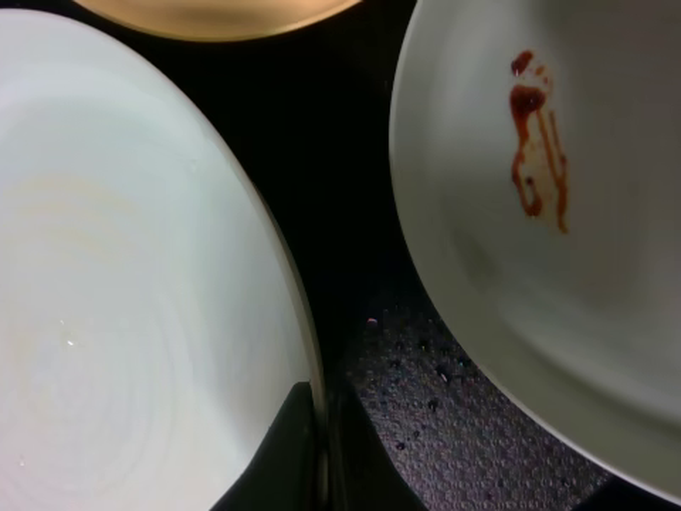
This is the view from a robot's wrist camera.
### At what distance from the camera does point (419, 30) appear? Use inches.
5 in.

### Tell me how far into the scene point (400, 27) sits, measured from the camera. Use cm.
14 cm.

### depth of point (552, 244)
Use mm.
131 mm.

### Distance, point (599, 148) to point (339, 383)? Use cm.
10 cm.

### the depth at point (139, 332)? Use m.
0.12 m.

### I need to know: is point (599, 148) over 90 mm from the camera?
Yes.

